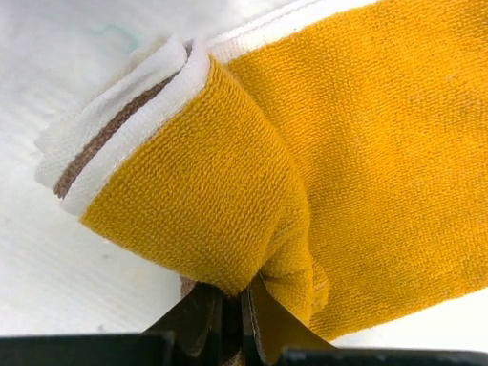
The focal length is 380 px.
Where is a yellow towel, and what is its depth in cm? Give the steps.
Position in the image: (348, 162)
Edges: (284, 38), (353, 330)
Size in the image = sqrt((353 - 284)^2 + (330 - 38)^2) = 300 px
Real size: about 11.7 cm
Distance from the camera = focal length * real size / size in the image = 380 * 11.7 / 300 = 14.8 cm
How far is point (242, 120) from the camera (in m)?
0.109
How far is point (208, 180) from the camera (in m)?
0.106
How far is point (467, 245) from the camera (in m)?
0.150
